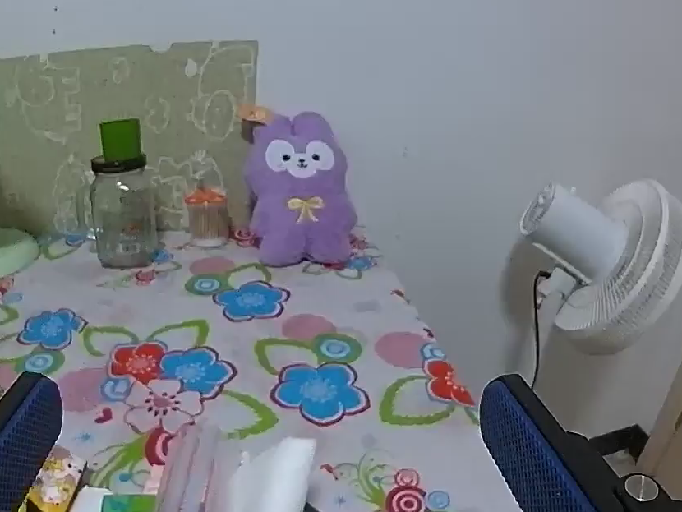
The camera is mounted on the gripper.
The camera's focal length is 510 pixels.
What's the grasp width for the purple plush? No need to be exact.
Answer:
119 mm
the depth at the white floor fan? No need to be exact.
Answer:
607 mm
